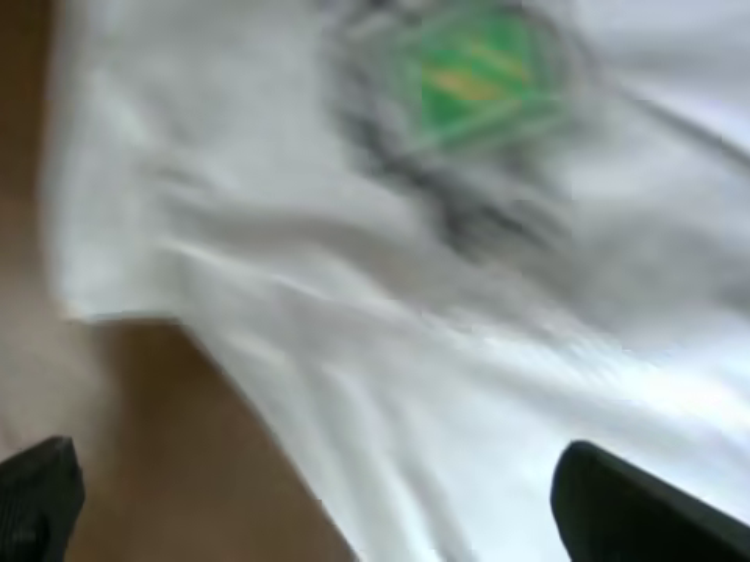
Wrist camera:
Measured along the approach axis, the fingertips are short of the white fabric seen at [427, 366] by 160 millimetres.
To line up with the white fabric, the gripper must shift right.
